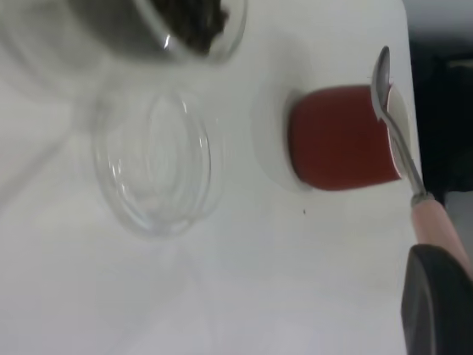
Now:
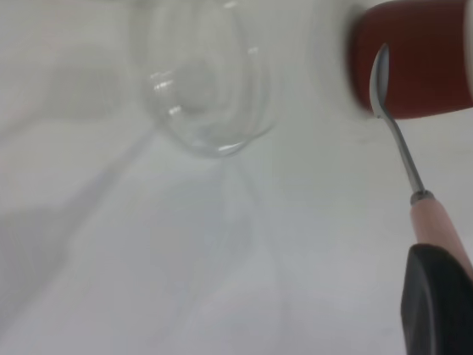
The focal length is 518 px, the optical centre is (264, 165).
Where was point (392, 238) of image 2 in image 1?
[335, 301]
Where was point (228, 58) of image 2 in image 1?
[174, 148]
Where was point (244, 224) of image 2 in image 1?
[188, 298]
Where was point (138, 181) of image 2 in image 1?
[89, 265]
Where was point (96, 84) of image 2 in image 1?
[53, 181]
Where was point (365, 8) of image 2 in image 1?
[303, 92]
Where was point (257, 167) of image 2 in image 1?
[201, 243]
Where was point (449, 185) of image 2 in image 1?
[390, 247]
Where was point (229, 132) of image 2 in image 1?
[175, 213]
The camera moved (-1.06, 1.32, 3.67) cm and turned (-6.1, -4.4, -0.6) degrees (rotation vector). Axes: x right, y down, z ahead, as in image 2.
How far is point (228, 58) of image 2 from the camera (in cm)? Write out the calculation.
Match in image 1: (174, 148)
Lens distortion: small
Corrected for the turn = (174, 148) rotated by (6.1, 4.4, 0.6) degrees = (214, 92)
Parallax in y = 92 − 58 = 34 px
Pixels from centre = 92 − 165 = -73 px
Depth = (focal length × move down − pixels from centre × move ahead) ÷ parallax = (518 × 1.32 − (-73) × 3.67) ÷ 34 = (683.76 − (-267.91)) ÷ 34 = 951.67 ÷ 34 = 28.0 cm
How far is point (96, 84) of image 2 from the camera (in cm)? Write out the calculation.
Match in image 1: (53, 181)
Lens distortion: small
Corrected for the turn = (53, 181) rotated by (6.1, 4.4, 0.6) degrees = (98, 124)
Parallax in y = 124 − 84 = 40 px
Pixels from centre = 124 − 165 = -41 px
Depth = (focal length × move down − pixels from centre × move ahead) ÷ parallax = (518 × 1.32 − (-41) × 3.67) ÷ 40 = (683.76 − (-150.47)) ÷ 40 = 834.23 ÷ 40 = 20.9 cm
